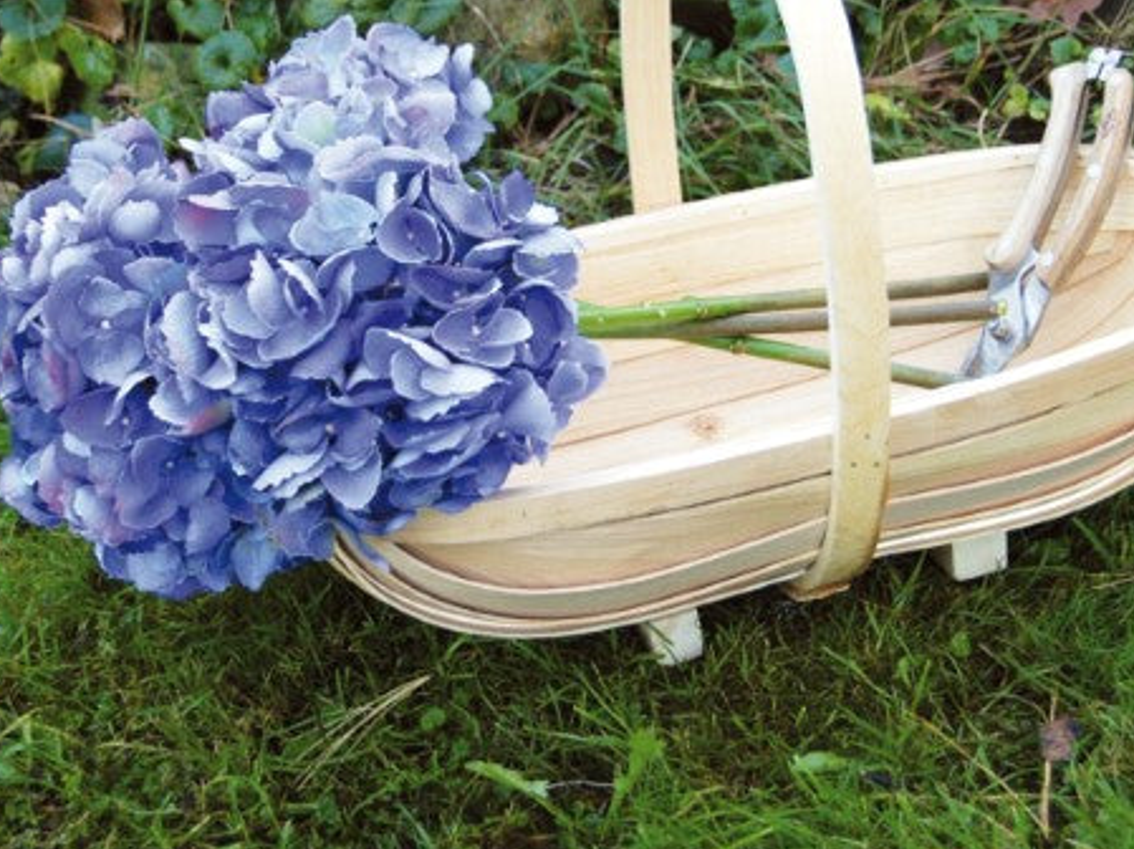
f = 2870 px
Tell me if the green flower stem @ (x=766, y=304) would slide into a 0.02 m opening without touching the sides. (yes/no) yes
Which is nearer in depth, the pruning shears @ (x=1041, y=200) or the basket handle @ (x=824, y=137)? Pretty sure it's the basket handle.
Along the viewing direction, how far away is the green flower stem @ (x=766, y=304) (m)? I'd estimate 1.54 m.
